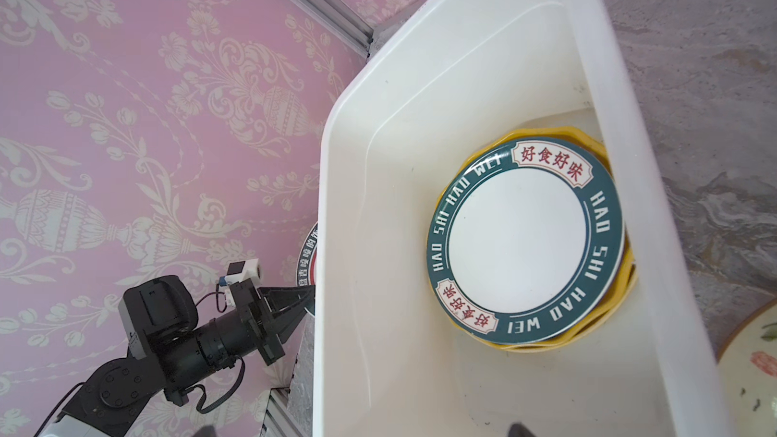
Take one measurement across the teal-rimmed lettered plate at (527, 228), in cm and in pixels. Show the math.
Actual size ≈ 17.8 cm
Edges: (502, 143), (546, 339)
Size in the image = √((546 - 502)² + (339 - 143)²) = 201 px
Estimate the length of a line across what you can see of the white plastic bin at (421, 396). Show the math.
Actual size ≈ 23.6 cm
Edges: (317, 266), (684, 266)
Size in the image = 684 - 317 = 367 px
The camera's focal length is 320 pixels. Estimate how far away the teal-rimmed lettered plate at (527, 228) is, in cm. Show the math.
Distance from the camera = focal length · actual size / size in the image = 320 · 17.8 / 201 = 28.3 cm
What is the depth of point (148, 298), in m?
0.375
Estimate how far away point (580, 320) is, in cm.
24.6
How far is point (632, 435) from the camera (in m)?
0.246
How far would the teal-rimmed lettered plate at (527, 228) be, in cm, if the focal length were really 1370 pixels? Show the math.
Distance from the camera = focal length · actual size / size in the image = 1370 · 17.8 / 201 = 121.3 cm
